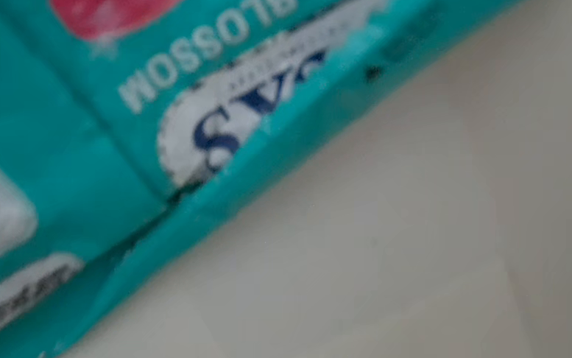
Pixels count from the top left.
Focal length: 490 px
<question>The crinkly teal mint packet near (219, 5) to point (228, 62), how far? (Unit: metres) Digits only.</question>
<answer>0.008</answer>
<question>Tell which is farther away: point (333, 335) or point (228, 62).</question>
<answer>point (333, 335)</answer>
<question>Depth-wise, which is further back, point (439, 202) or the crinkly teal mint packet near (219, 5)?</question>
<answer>point (439, 202)</answer>
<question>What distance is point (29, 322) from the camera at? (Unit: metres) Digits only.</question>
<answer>0.090</answer>
